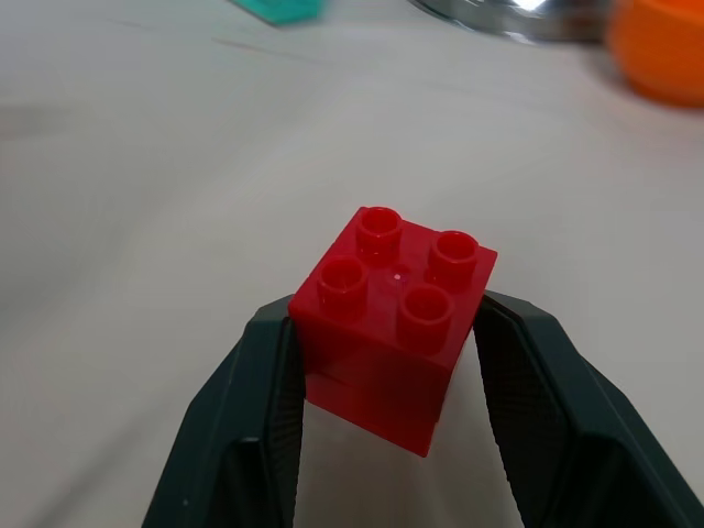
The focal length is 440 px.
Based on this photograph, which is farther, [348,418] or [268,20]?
[268,20]

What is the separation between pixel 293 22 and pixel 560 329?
0.30 m

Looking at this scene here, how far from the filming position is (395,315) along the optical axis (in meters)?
0.08

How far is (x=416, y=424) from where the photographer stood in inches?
3.52

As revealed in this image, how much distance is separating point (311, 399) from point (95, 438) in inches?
2.20

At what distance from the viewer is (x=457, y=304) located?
8.2cm

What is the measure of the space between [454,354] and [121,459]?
83 mm

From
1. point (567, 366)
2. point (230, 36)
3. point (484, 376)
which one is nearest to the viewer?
point (567, 366)

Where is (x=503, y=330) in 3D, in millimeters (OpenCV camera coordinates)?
(29, 13, 82)

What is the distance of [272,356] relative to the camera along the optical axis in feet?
0.23

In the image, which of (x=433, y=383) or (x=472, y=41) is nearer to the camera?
(x=433, y=383)

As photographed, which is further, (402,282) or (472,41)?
(472,41)

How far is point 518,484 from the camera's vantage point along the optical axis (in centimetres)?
7.2

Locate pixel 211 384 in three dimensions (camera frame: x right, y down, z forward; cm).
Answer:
(-2.1, 1.9, 6.7)

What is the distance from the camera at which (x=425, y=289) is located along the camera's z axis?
0.254 feet

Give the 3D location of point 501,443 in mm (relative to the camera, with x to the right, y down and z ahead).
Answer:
(28, 33, 80)

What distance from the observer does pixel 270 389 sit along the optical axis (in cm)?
6.5

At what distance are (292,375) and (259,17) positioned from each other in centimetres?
30.4

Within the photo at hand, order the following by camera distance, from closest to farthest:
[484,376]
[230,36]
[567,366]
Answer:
[567,366], [484,376], [230,36]

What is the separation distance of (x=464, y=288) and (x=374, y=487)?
43 mm

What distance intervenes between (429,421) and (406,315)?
2.8cm

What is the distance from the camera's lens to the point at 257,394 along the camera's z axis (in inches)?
2.51

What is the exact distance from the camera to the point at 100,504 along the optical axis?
0.10 m
